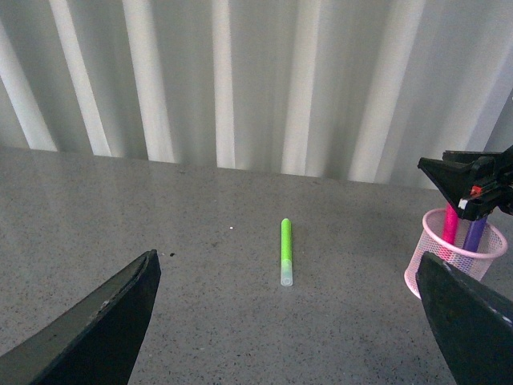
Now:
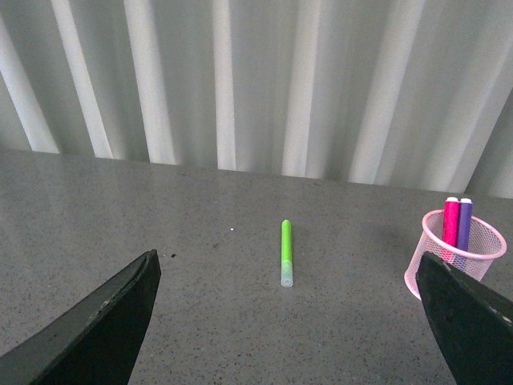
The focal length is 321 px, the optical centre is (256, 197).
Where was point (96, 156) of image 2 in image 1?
[94, 153]
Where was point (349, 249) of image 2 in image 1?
[349, 248]
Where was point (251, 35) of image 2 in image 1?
[250, 32]
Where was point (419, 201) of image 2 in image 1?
[419, 200]
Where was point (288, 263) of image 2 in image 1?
[288, 262]
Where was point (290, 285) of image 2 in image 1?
[290, 284]
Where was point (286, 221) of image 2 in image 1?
[286, 220]
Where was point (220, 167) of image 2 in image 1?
[219, 165]
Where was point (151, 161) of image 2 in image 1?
[150, 159]
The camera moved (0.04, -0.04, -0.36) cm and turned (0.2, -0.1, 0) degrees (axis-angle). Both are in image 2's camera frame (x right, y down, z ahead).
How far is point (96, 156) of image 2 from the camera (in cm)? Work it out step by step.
Match in image 1: (94, 153)
Lens distortion: small
With the camera's turn undone = (94, 153) rotated by (-0.2, 0.1, 0) degrees = (95, 154)
Disparity in y = 154 - 156 = -2 px, too small to triangulate
Depth ~ 73.9 cm
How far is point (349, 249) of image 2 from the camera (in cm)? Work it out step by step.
Match in image 1: (349, 248)
Lens distortion: small
With the camera's turn undone = (349, 248) rotated by (-0.2, 0.1, 0) degrees = (350, 249)
Disparity in x = 350 - 349 = 1 px, too small to triangulate
Depth ~ 49.2 cm
